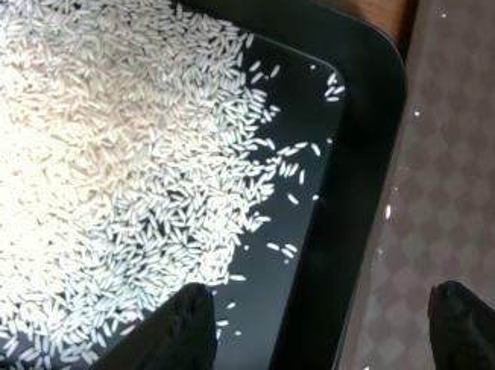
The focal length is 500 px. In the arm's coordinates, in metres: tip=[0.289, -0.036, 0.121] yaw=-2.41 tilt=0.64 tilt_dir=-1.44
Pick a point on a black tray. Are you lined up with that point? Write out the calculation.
Black tray: at (292, 297)
Going straight down, the gripper lands at: (200, 225)
Gap right in the picture ≈ 0.043 m
Gap up in the picture ≈ -0.036 m
Picture right, in the arm's axes = (cos(yaw), sin(yaw)) = (cos(-2.41), sin(-2.41)) = (-0.744, -0.668)
Picture up, in the arm's axes = (-sin(yaw), cos(yaw)) = (0.668, -0.744)
Move = gap right × picture right + gap up × picture up = 0.043 × (-0.744, -0.668) + (-0.036) × (0.668, -0.744) = (-0.056, -0.002) m
Goal = tip + move = (0.289, -0.036) + (-0.056, -0.002) = (0.233, -0.038) m
Length of the move = √((-0.056)² + (-0.002)²) = 0.056 m
Lined up (within 0.02 m)? 0.056 ≥ 0.02, so no
